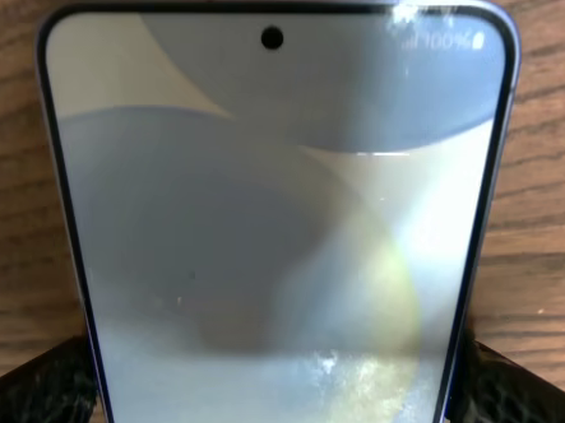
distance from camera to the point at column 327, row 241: 7 centimetres
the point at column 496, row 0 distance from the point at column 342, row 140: 3 centimetres
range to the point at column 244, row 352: 8 centimetres
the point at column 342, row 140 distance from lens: 6 centimetres
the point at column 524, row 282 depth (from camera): 9 centimetres
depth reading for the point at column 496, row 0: 7 centimetres
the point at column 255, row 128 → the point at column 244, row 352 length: 5 centimetres
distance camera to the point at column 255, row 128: 6 centimetres
